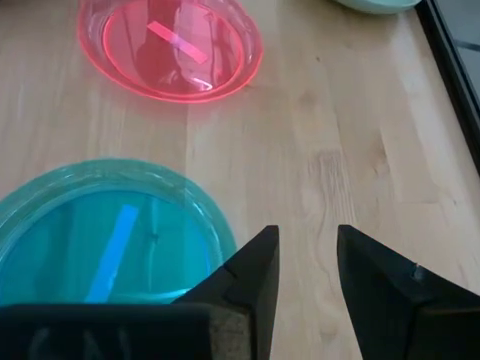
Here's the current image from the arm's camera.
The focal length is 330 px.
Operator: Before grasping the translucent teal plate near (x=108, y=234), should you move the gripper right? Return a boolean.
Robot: False
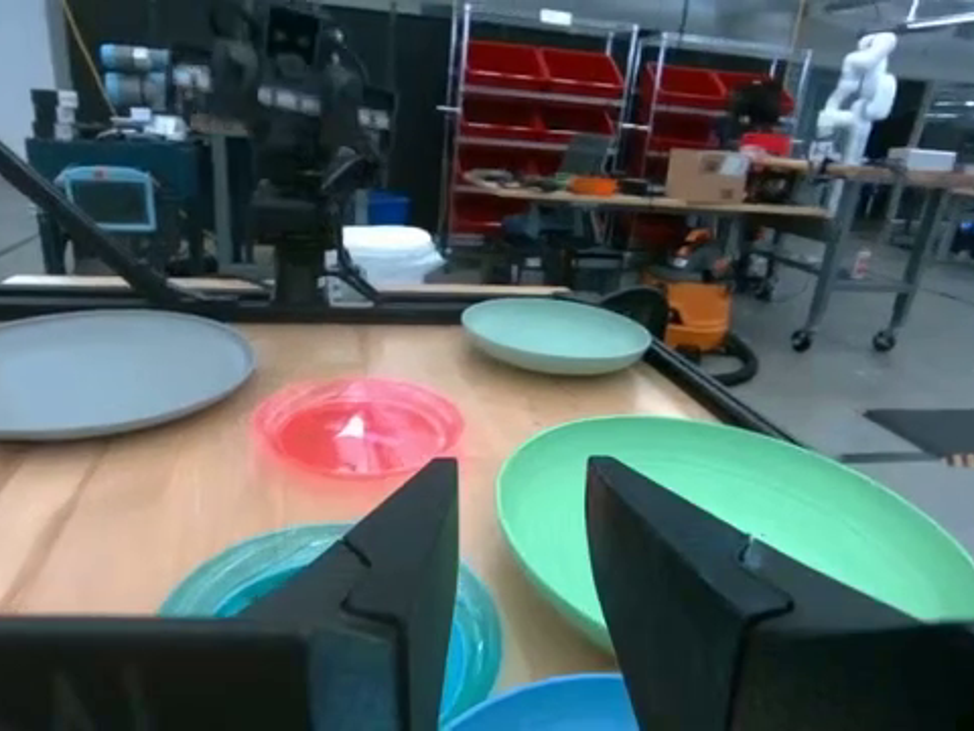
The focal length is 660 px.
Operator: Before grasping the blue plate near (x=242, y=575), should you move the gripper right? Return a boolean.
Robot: False
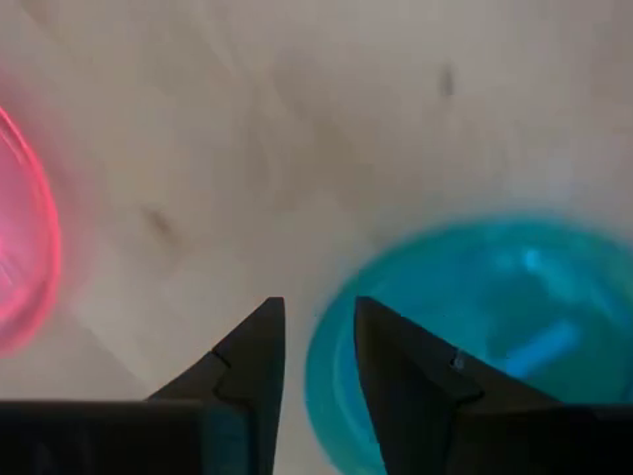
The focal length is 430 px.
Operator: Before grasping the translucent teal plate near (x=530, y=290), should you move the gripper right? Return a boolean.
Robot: True
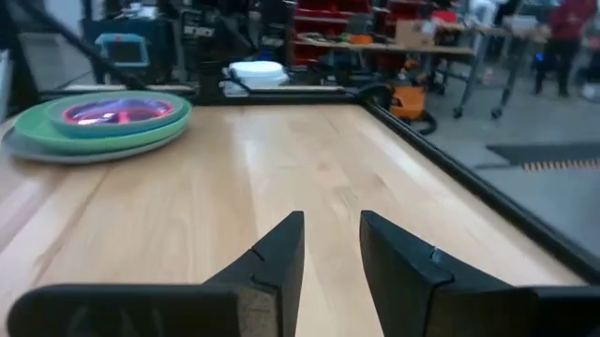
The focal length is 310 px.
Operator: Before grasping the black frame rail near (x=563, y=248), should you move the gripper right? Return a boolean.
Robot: True
